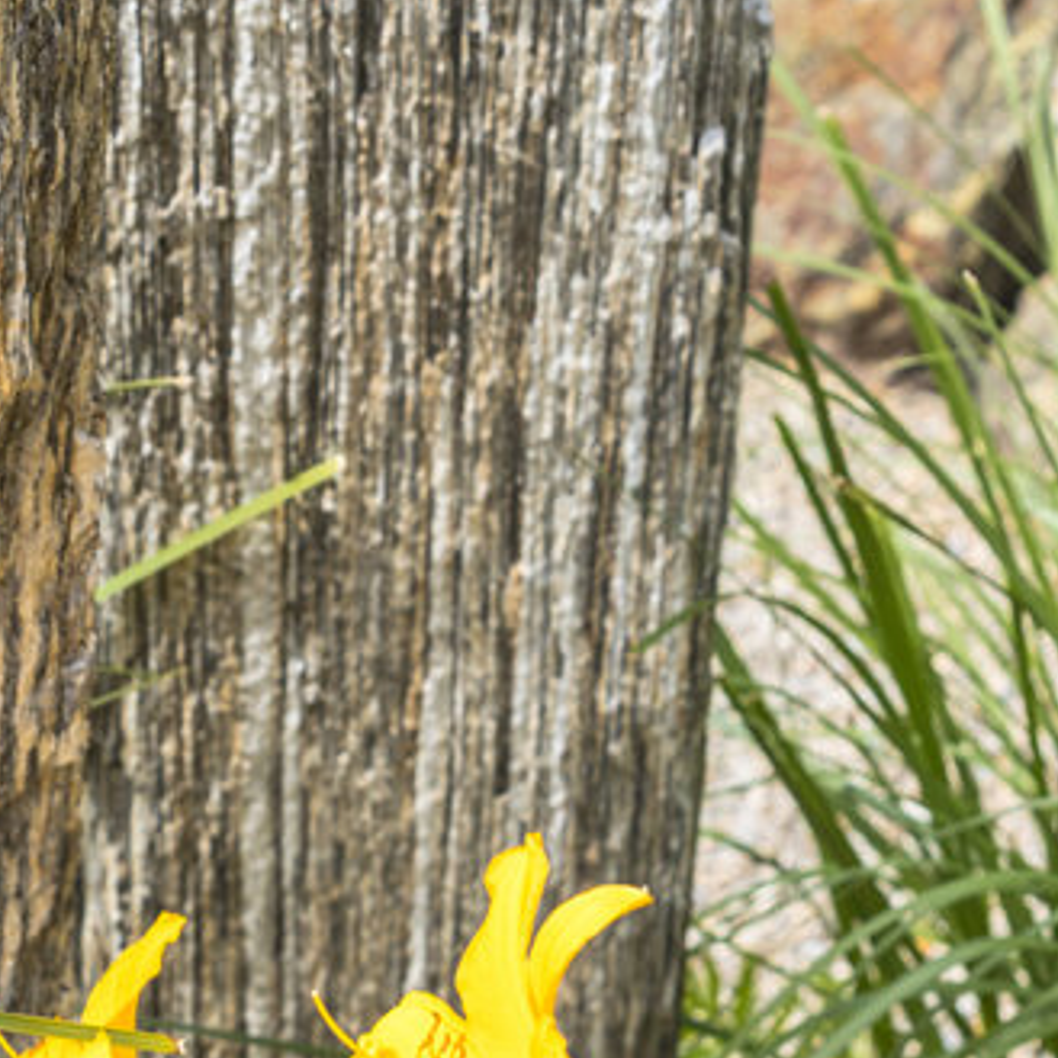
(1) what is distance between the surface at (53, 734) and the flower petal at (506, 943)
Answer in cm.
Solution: 35.9 cm
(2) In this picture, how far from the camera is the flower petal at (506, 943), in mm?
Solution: 811 mm
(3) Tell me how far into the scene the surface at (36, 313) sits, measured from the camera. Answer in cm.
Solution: 107.3 cm
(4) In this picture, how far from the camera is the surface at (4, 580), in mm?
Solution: 1109 mm
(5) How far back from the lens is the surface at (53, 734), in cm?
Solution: 115.1 cm
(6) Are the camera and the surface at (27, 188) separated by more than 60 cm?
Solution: Yes
